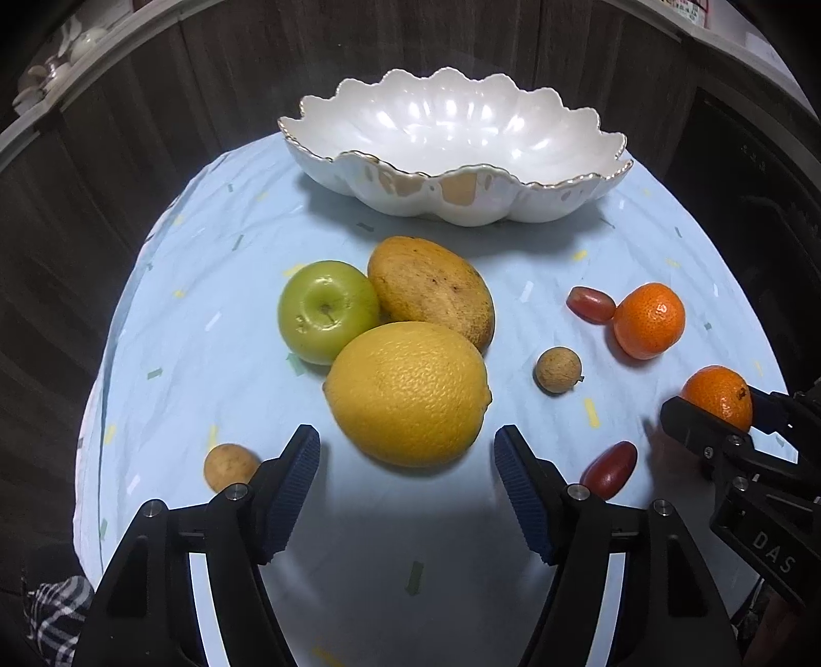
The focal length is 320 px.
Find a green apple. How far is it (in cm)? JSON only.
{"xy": [329, 302], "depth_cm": 12.5}
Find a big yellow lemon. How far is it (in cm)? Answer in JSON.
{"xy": [406, 390], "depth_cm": 9.7}
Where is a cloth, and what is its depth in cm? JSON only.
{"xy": [397, 568], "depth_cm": 10.4}
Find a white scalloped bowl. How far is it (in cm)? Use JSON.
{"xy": [466, 151], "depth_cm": 25.5}
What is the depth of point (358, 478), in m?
0.125
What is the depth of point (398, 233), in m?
0.199
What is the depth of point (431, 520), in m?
0.114
